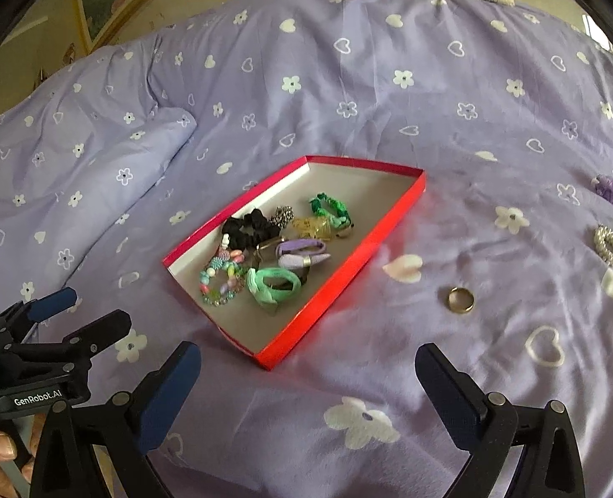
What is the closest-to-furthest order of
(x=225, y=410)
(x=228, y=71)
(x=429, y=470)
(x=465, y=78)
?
(x=429, y=470) < (x=225, y=410) < (x=465, y=78) < (x=228, y=71)

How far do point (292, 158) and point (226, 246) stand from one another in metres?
0.237

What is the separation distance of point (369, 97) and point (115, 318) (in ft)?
1.764

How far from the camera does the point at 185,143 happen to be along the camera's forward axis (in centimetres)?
65.8

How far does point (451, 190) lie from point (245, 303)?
273mm

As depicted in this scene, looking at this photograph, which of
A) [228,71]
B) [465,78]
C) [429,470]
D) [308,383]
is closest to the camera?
[429,470]

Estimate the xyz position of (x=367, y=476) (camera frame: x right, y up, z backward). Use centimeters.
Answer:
(2.8, -10.1, -8.0)

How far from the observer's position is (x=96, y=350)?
10.3 cm

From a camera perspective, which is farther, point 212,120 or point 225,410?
point 212,120

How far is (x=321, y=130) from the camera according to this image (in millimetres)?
473

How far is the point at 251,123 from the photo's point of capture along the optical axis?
55.2 cm

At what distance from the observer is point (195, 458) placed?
11.1 centimetres

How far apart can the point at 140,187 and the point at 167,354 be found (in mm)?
517

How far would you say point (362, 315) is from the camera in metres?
0.188

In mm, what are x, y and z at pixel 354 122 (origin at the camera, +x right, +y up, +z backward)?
(94, 251, -460)

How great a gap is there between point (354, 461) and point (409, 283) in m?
0.145

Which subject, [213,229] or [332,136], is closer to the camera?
[213,229]

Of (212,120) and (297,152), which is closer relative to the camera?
(297,152)

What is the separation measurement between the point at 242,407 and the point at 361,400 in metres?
0.071

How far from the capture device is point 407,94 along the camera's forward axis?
0.420 m

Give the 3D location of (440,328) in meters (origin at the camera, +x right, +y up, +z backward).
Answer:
(0.096, -0.055, -0.160)

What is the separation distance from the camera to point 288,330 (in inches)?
6.81

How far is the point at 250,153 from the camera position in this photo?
1.692 ft
